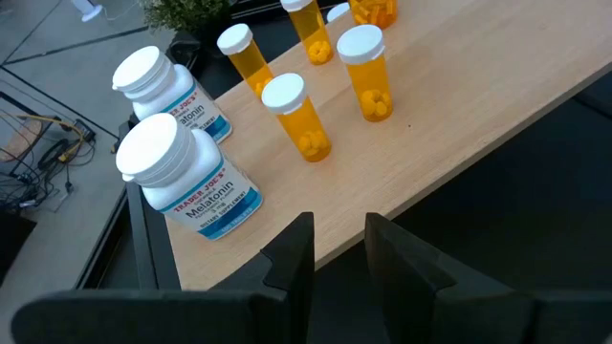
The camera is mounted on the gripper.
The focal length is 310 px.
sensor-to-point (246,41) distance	226 mm
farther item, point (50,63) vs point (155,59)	Point (50,63)
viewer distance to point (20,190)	2030 mm
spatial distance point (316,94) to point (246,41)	68 mm
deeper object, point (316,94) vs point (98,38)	Point (98,38)
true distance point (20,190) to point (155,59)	2575 mm
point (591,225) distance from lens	268 mm
